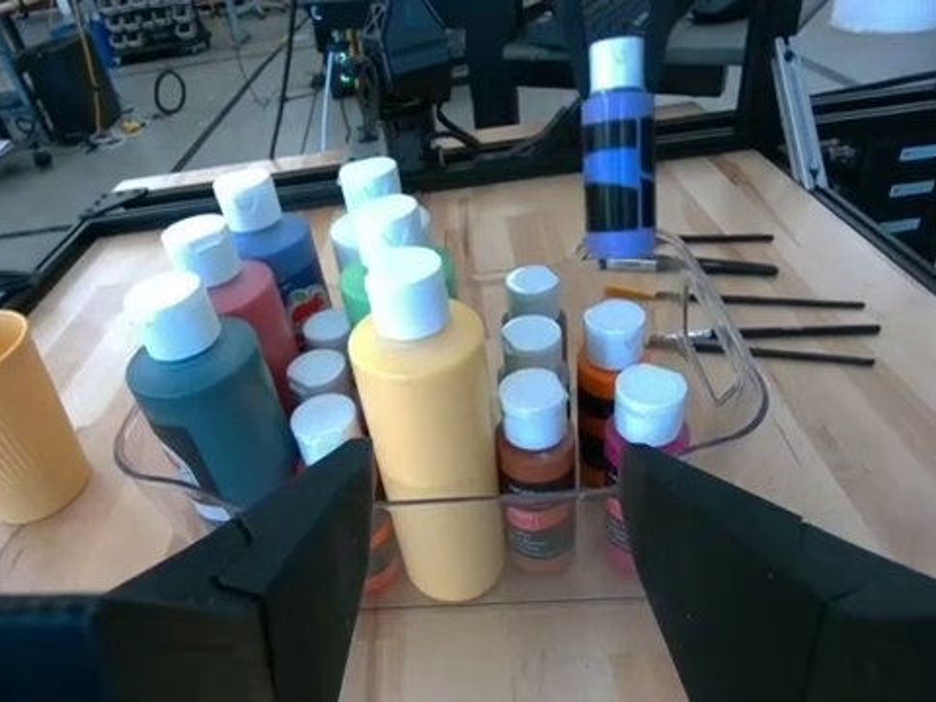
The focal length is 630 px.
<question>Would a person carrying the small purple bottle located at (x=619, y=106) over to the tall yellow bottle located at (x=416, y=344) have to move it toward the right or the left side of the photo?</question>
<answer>left</answer>
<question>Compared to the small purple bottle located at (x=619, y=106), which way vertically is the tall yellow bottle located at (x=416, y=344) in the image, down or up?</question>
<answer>down</answer>
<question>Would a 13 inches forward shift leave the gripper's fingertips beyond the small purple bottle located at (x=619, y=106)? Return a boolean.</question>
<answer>true</answer>
